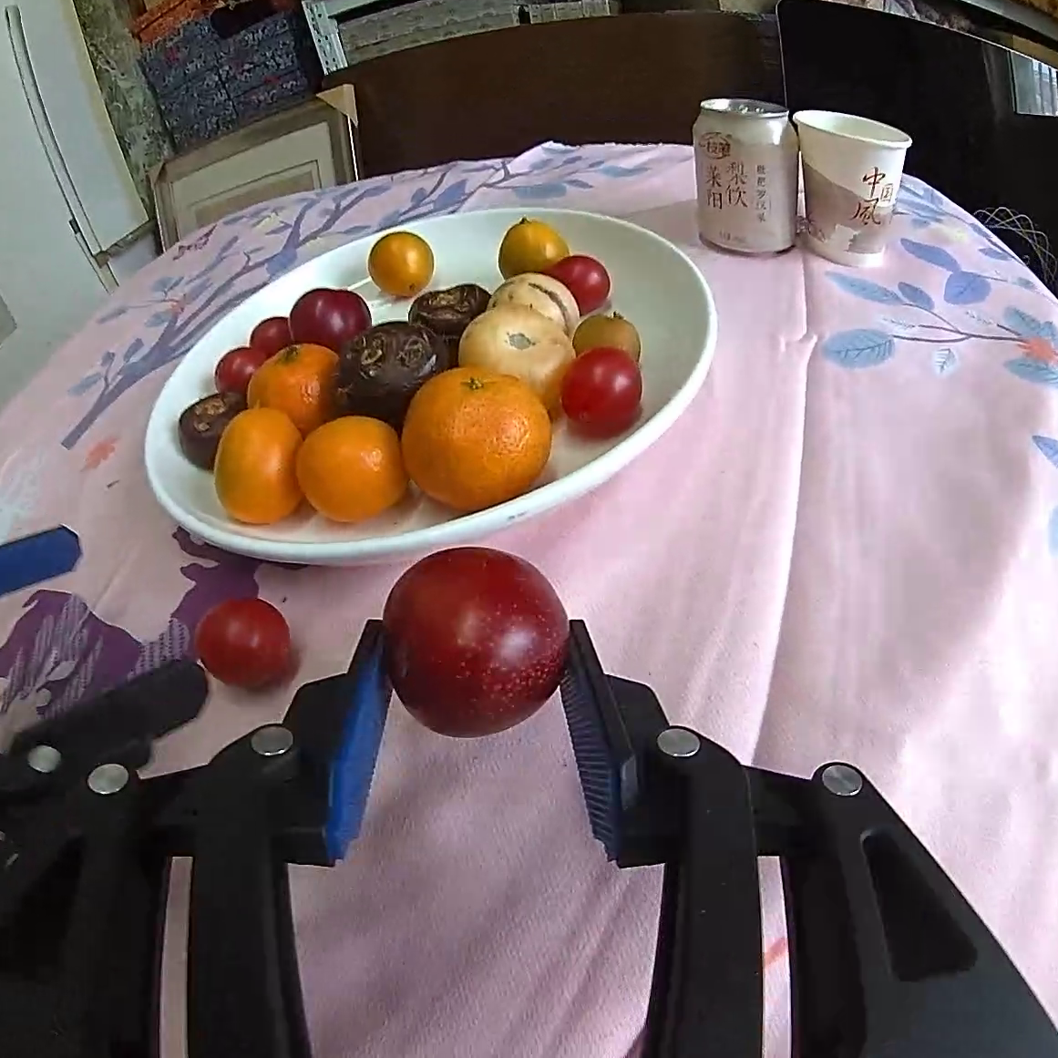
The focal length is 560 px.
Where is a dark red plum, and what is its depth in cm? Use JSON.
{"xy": [477, 641], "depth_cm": 10.3}
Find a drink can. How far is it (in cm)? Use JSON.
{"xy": [745, 177], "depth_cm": 25.0}
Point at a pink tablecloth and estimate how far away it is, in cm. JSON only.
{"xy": [885, 567], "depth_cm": 13.9}
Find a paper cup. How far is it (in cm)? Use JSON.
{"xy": [850, 186], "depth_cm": 22.0}
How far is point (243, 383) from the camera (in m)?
0.245
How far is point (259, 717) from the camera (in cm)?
15.8
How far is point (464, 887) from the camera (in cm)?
11.4
